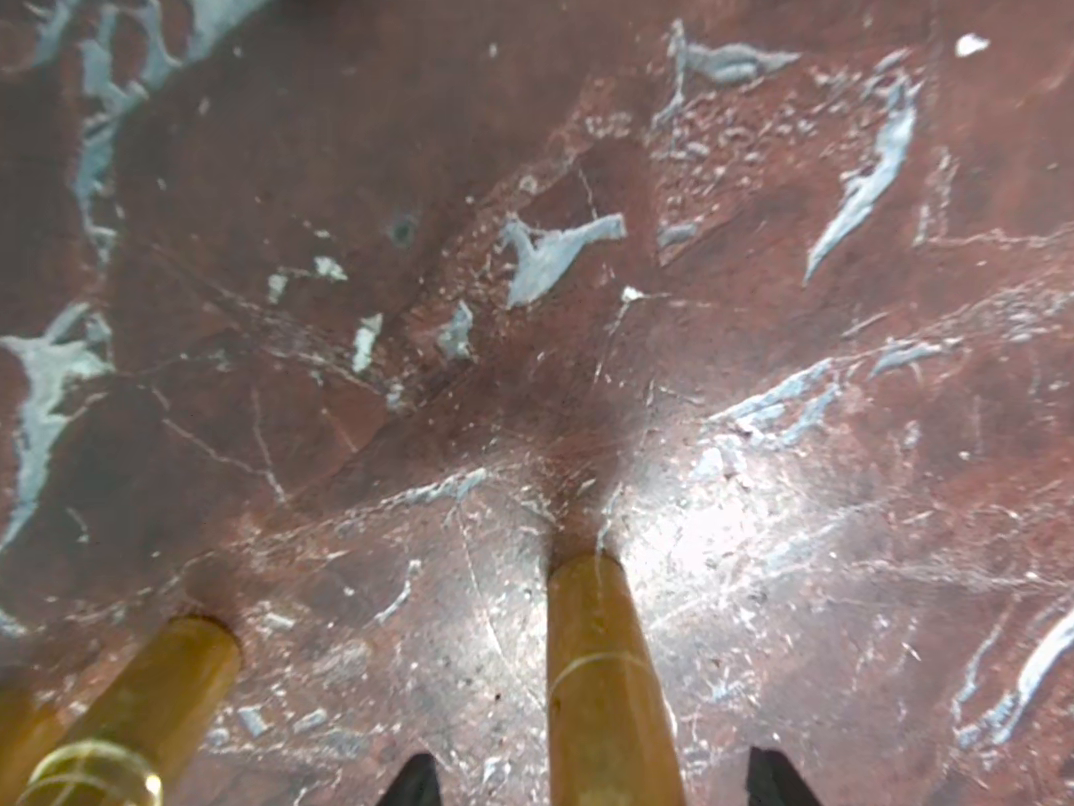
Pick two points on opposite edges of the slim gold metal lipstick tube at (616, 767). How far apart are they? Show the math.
True size ≈ 1.9 cm
Opposite edges: (549, 774), (678, 762)
Apparent size = √((678 - 549)² + (774 - 762)²) = 130 px
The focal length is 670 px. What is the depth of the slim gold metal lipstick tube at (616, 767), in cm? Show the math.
Distance = focal length · true size / apparent size = 670 · 1.9 / 130 = 9.8 cm
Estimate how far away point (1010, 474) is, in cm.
14.8
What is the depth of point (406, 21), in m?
0.11
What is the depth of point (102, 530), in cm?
13.2
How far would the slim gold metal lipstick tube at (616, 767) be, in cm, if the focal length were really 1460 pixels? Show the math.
Distance = focal length · true size / apparent size = 1460 · 1.9 / 130 = 21.3 cm
